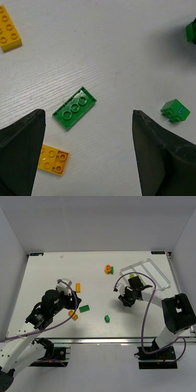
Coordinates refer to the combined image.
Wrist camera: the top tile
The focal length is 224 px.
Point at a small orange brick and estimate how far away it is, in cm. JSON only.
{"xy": [53, 158], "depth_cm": 30.1}
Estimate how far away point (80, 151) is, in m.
0.330
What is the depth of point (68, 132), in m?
0.333
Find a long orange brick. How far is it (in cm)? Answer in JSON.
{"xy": [2, 27], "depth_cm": 33.2}
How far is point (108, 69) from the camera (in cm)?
37.2
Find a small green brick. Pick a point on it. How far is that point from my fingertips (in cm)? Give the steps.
Where the fingertips would meet: at (87, 114), depth ≈ 14.9 cm
Small green brick: at (175, 110), depth ≈ 34.5 cm
Ahead = object depth - fingertip depth = 34.5 - 14.9 = 19.6 cm
Right of the fingertips ≈ 12.8 cm
Down from the fingertips ≈ 1.6 cm
Distance = sqrt(ahead^2 + right^2 + down^2) = sqrt(19.6^2 + 12.8^2 + 1.6^2) = 23.5 cm
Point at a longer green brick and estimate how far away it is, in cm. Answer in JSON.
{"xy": [74, 108], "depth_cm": 33.7}
